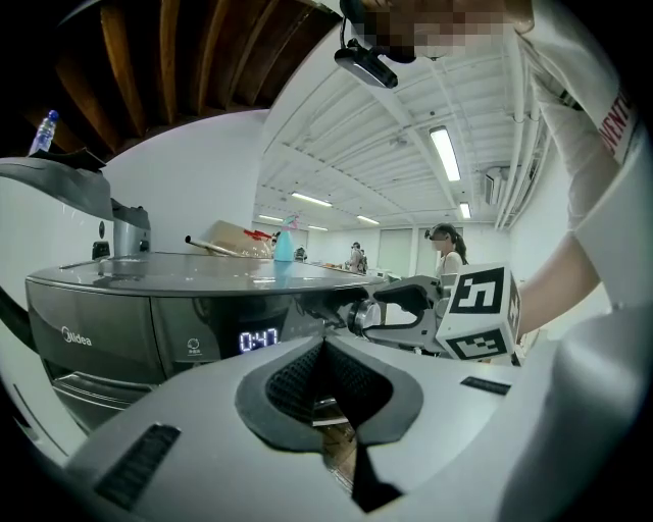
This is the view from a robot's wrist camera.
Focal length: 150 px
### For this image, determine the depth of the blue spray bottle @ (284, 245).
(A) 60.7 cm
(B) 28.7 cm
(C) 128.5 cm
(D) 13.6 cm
(A) 60.7 cm

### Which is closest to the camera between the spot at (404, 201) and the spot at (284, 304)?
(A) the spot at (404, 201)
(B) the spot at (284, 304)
(B) the spot at (284, 304)

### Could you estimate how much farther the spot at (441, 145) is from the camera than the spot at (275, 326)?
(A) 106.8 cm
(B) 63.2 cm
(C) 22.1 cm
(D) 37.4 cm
(A) 106.8 cm

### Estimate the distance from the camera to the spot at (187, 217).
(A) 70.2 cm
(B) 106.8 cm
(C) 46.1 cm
(B) 106.8 cm

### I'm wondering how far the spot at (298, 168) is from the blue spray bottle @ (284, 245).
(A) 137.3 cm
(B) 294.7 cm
(B) 294.7 cm

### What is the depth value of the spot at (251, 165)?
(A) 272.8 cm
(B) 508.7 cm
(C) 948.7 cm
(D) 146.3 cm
(D) 146.3 cm

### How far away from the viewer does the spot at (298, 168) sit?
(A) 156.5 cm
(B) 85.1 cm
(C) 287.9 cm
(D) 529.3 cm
(C) 287.9 cm

